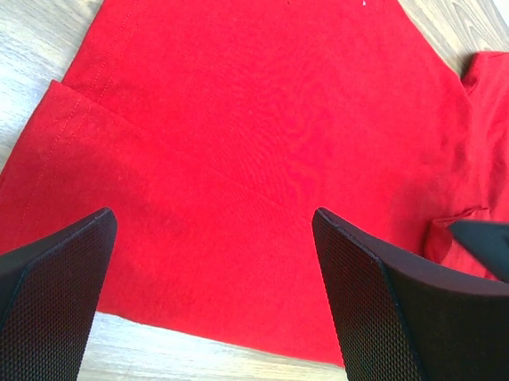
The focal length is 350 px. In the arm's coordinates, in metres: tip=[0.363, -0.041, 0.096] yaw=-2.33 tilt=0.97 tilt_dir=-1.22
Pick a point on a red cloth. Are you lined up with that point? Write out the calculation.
Red cloth: pixel (243, 92)
Where the gripper would land, going straight down: (147, 198)
Offset right in the picture ≈ 0.071 m
Offset up in the picture ≈ 0.072 m
Picture right, in the arm's axes = (cos(yaw), sin(yaw)) = (cos(-2.33), sin(-2.33)) = (-0.688, -0.725)
Picture up, in the arm's axes = (-sin(yaw), cos(yaw)) = (0.725, -0.688)
Move = offset right * picture right + offset up * picture up = 0.071 * (-0.688, -0.725) + 0.072 * (0.725, -0.688) = (0.003, -0.101) m
New position = tip + move = (0.363, -0.041) + (0.003, -0.101) = (0.366, -0.142) m
Length of the move = sqrt(0.003^2 + (-0.101)^2) = 0.101 m
Lined up (within 0.02 m)? 0.101 >= 0.02, so no
